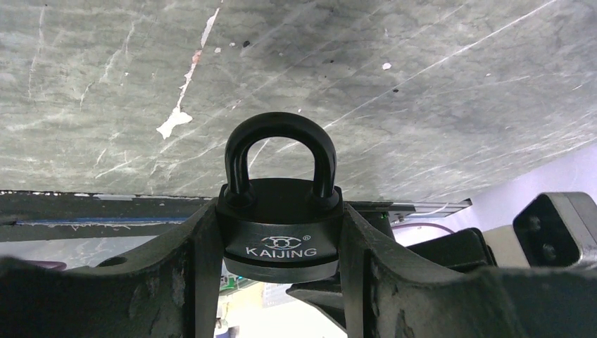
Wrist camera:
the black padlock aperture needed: 54 mm
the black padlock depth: 127 mm
